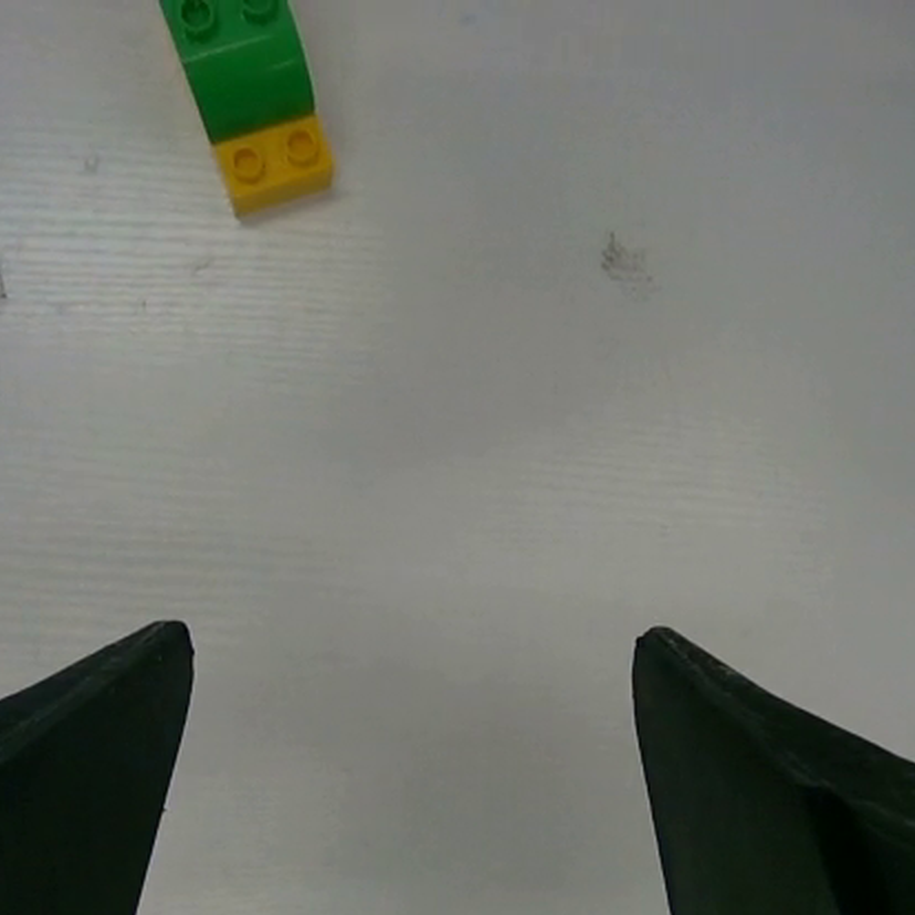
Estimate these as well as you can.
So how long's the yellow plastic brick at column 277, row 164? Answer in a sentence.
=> The actual length of the yellow plastic brick at column 277, row 164 is close to 1.2 in.
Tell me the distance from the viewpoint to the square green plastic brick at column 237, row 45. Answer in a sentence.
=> The square green plastic brick at column 237, row 45 lies at roughly 8.7 in from the camera.
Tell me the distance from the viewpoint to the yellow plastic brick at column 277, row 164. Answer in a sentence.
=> The distance between the lens and the yellow plastic brick at column 277, row 164 is 9.7 in.
